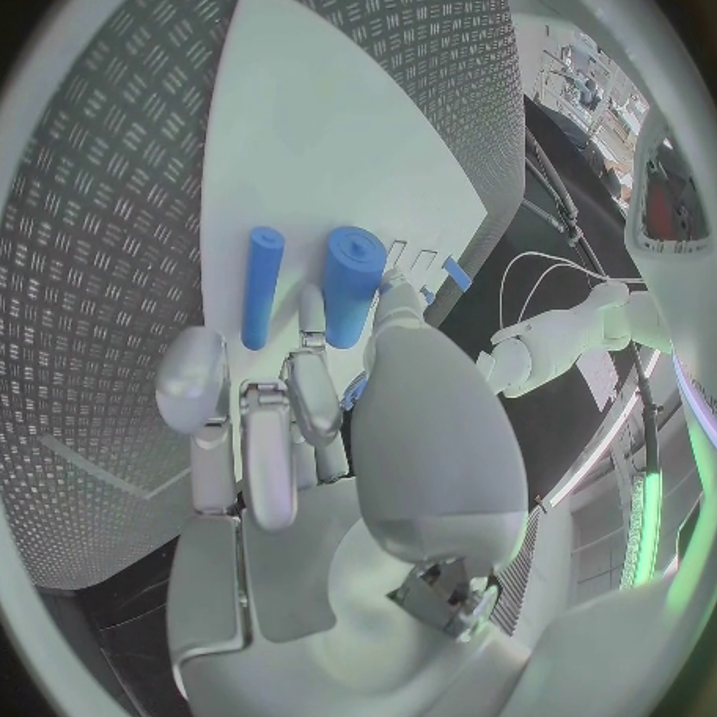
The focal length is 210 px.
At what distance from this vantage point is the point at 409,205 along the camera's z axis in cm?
14.1

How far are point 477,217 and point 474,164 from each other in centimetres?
12.8

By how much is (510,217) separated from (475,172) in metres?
0.48

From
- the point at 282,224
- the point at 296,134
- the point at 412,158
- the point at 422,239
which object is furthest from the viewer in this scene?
the point at 422,239

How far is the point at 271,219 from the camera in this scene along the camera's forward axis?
0.08 metres

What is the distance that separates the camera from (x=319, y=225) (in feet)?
0.33

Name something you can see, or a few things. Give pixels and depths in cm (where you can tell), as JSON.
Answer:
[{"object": "thinner cylinder", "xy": [264, 286], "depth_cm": 8.1}, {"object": "blue cylinder", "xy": [352, 286]}]

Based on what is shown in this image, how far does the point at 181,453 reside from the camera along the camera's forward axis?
14.1 centimetres

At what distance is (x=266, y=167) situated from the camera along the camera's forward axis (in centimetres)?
6.2

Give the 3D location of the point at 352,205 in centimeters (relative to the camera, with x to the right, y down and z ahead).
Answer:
(-0.3, -6.8, 10.6)

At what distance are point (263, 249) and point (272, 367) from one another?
95 millimetres

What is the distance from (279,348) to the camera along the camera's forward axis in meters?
0.14

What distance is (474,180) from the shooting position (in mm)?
185

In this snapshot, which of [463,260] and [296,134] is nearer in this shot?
[296,134]

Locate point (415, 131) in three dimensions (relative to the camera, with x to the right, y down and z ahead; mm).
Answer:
(35, -106, 94)

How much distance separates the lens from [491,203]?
278mm

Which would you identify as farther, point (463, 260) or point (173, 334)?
point (463, 260)

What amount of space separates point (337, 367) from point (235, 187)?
0.20 metres
